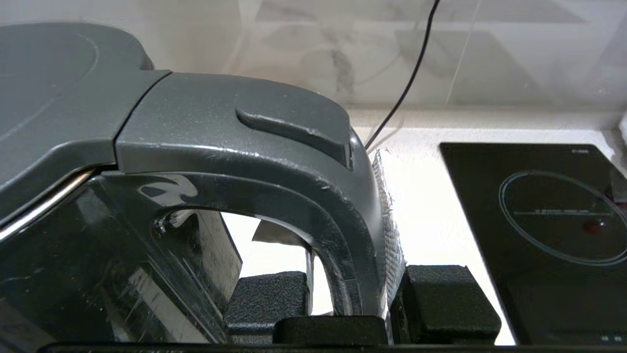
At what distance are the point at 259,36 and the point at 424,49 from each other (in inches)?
11.54

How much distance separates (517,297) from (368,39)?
1.541ft

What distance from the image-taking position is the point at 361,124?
26.13 inches

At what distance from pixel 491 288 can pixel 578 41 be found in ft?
1.570

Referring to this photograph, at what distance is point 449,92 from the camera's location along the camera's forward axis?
0.638 meters

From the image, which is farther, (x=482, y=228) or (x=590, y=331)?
(x=482, y=228)

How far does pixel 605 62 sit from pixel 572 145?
160 millimetres

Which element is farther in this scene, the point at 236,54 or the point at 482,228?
the point at 236,54

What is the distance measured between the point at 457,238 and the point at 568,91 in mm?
419

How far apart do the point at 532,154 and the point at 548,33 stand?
21.8 cm

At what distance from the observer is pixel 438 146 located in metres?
0.636

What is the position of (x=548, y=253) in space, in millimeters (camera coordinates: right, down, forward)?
(344, 107, 461)

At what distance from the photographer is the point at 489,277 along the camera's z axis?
0.438 m

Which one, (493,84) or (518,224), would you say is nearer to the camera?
(518,224)

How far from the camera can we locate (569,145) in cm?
63.3

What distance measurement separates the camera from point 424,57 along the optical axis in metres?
0.590

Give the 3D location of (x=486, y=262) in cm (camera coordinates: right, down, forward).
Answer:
(24.7, 11.7, 45.1)

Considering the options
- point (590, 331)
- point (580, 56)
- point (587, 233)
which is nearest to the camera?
point (590, 331)

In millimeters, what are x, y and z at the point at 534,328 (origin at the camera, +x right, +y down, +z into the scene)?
(272, 183, 387)

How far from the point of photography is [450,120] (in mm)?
669

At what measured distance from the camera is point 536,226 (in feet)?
1.622

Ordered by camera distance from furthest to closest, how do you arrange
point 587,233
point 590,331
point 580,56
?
point 580,56, point 587,233, point 590,331

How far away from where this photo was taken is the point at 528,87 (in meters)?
0.626
